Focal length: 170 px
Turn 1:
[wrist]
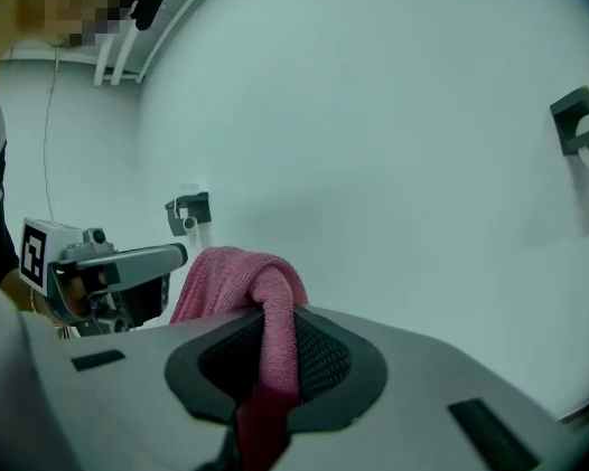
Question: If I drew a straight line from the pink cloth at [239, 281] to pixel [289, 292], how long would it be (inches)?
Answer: 1.3 inches.

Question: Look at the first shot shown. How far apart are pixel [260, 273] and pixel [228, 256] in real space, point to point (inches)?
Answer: 1.0 inches.

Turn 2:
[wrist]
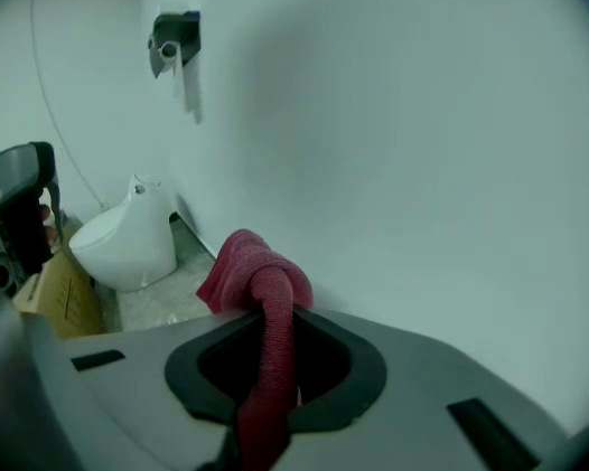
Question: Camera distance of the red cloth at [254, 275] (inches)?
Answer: 4.1 inches.

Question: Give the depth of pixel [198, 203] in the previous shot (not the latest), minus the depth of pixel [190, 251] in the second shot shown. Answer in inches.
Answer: -21.8 inches.

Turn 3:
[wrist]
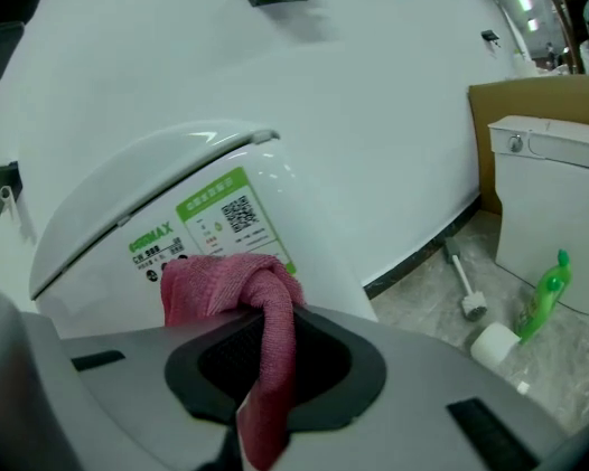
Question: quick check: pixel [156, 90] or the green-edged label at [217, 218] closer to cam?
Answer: The green-edged label at [217, 218].

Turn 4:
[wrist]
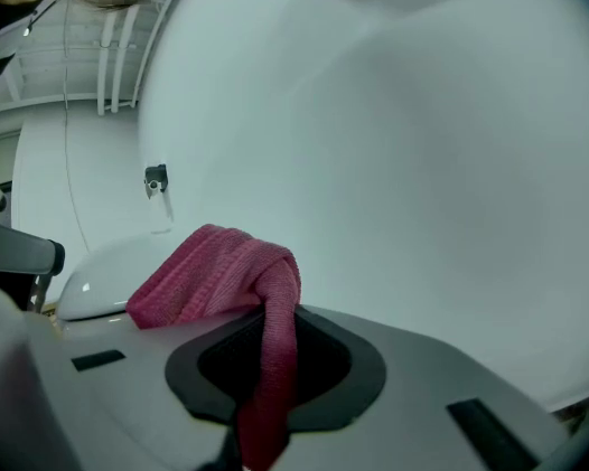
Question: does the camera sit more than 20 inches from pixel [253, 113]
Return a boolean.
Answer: False

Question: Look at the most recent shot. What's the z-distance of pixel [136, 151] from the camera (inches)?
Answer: 52.9 inches.

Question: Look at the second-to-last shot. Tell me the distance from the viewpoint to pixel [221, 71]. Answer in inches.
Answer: 10.0 inches.

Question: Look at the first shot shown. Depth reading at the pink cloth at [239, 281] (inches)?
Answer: 4.0 inches.

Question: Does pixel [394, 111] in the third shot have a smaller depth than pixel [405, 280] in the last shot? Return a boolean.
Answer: False

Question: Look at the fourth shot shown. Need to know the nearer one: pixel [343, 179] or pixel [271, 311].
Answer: Pixel [271, 311].

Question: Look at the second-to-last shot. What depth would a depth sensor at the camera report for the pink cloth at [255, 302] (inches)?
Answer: 3.7 inches.

